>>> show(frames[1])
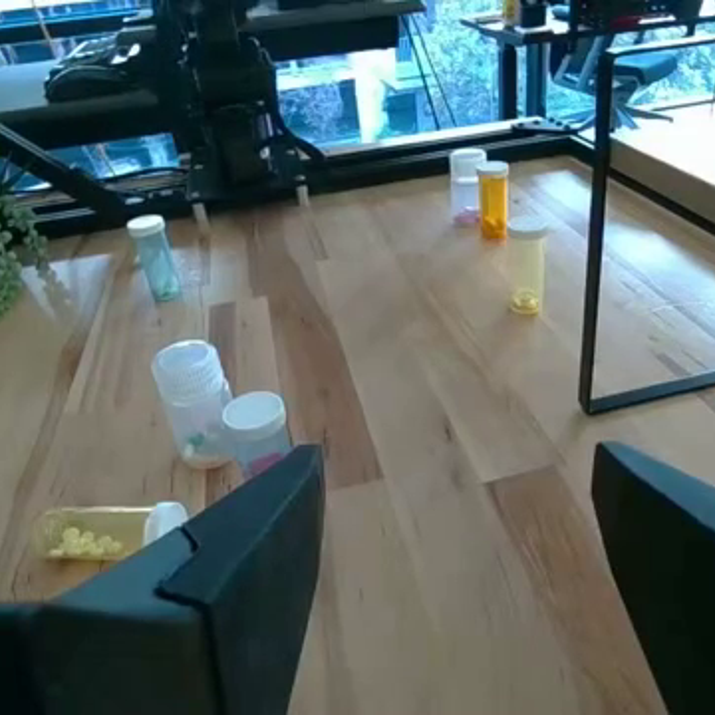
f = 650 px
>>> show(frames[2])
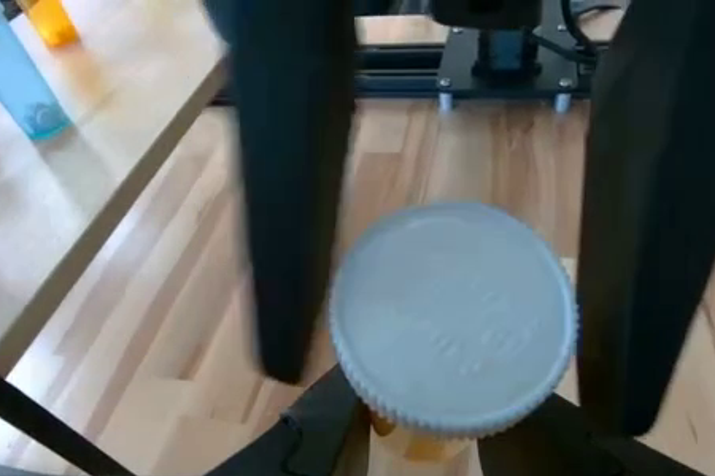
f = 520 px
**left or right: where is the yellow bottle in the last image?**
Left.

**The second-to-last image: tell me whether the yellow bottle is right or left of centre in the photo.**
Right.

